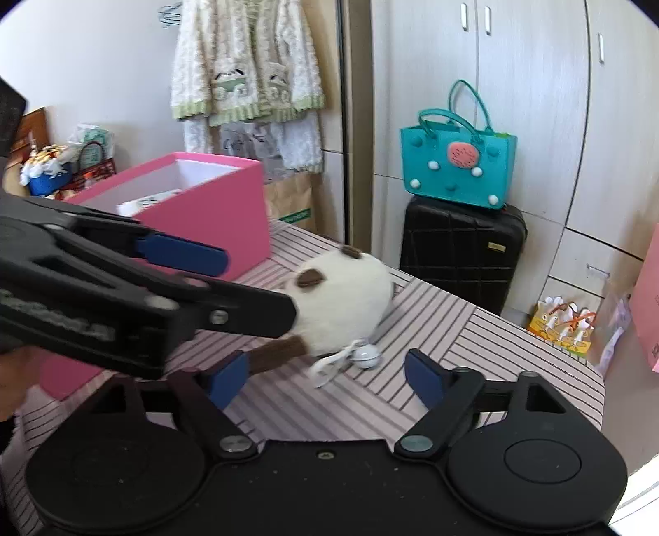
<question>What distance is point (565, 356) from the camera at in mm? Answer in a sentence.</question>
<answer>The depth is 198 millimetres.</answer>
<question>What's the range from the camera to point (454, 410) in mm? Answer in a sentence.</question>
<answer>The depth is 75 millimetres.</answer>
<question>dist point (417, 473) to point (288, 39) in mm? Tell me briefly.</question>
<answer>Approximately 1198 millimetres.</answer>
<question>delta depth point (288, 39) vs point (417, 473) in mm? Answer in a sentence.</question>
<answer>My estimate is 772 millimetres.</answer>
